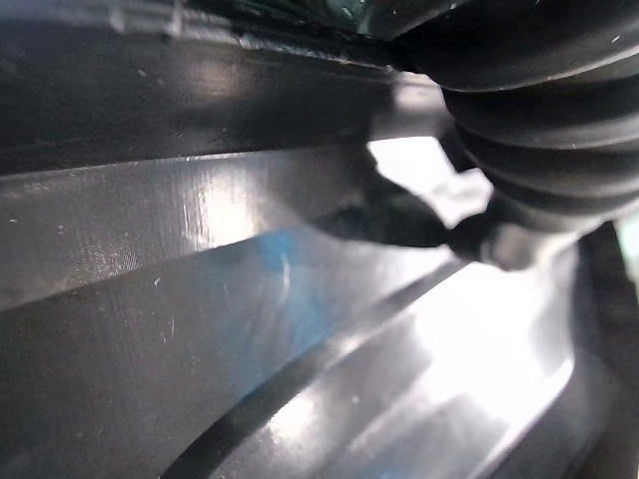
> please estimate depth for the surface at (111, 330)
6.3 cm
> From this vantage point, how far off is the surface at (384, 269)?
10.0 cm
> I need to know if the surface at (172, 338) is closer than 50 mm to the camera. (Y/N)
N
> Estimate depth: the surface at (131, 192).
6.5 cm
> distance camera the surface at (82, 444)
6.1 cm
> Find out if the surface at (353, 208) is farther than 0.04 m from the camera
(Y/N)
Y
